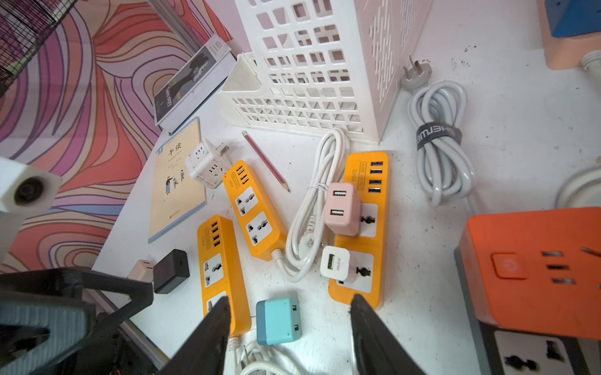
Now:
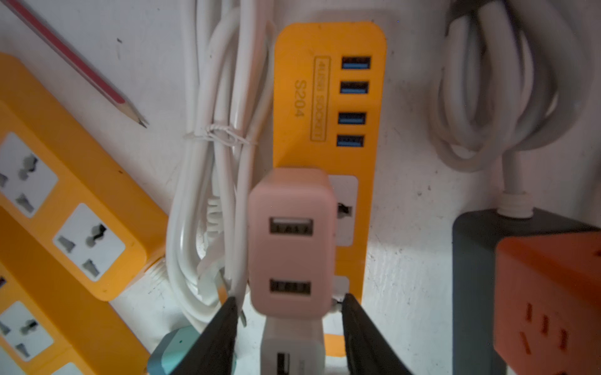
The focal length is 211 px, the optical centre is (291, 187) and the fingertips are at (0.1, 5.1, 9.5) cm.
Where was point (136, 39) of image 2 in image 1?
[295, 163]
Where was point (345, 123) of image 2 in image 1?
[372, 183]
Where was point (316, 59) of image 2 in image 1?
[361, 162]
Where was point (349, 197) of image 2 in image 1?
[373, 214]
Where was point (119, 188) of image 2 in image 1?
[274, 212]
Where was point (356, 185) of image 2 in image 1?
[377, 208]
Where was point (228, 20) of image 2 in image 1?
[331, 152]
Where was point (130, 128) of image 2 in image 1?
[283, 193]
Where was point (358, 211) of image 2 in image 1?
[378, 221]
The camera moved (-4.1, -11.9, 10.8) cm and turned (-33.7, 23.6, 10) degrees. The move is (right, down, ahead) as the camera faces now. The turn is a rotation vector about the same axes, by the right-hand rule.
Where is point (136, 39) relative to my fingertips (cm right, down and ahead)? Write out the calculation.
In image 1: (295, 163)
Lens distortion: small, but non-square pixels can throw off triangulation
Estimated depth ≈ 12.5 cm
Right of the camera ≈ -9.2 cm
Down from the camera ≈ -8.2 cm
From the fingertips = (right, down, depth) − fingertips = (-9.2, -8.2, 12.5) − (0.1, 5.1, 9.5) = (-9.3, -13.3, 3.0) cm
Would closing now pinch that exact spot? no
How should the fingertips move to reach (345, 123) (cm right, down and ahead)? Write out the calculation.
In image 1: (372, 183)
Lens distortion: small
With the camera's turn undone = (372, 183) rotated by (33.7, -23.6, -10) degrees = (272, 36)
Disparity in y = 36 − 123 = -87 px
Pixels from centre = 36 − 187 = -151 px
Depth = (focal length × move down − pixels from centre × move ahead) ÷ disparity = (211 × (-11.9) − (-151) × 10.8) ÷ (-87) = (-2510.9 − (-1630.8)) ÷ (-87) = -880.1 ÷ (-87) = 10.1 cm
Right of the camera ≈ 2.6 cm
Down from the camera ≈ -2.9 cm
From the fingertips = (right, down, depth) − fingertips = (2.6, -2.9, 10.1) − (0.1, 5.1, 9.5) = (2.5, -8.0, 0.6) cm
Would closing now pinch that exact spot? no
